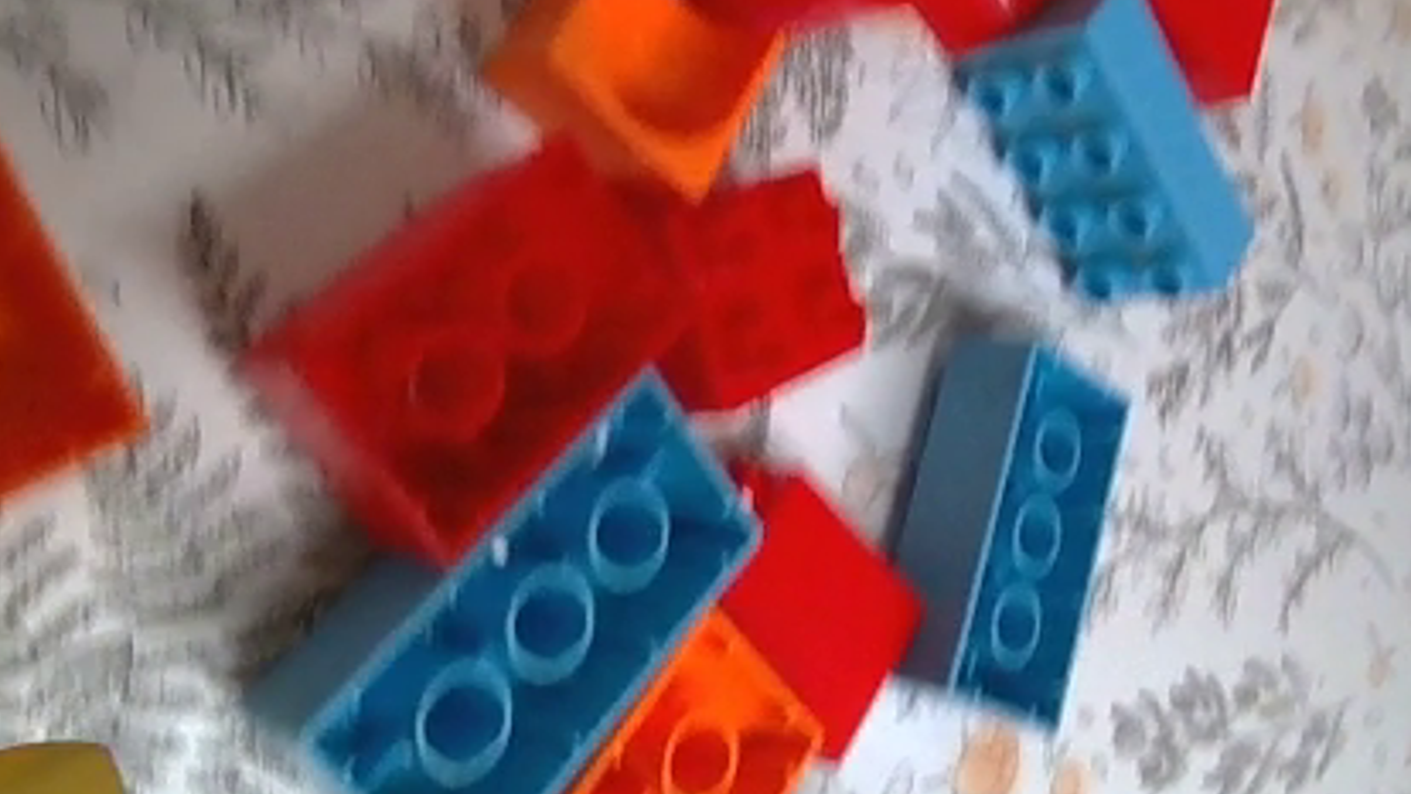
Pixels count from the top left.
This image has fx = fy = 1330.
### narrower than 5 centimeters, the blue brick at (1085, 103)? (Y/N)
Y.

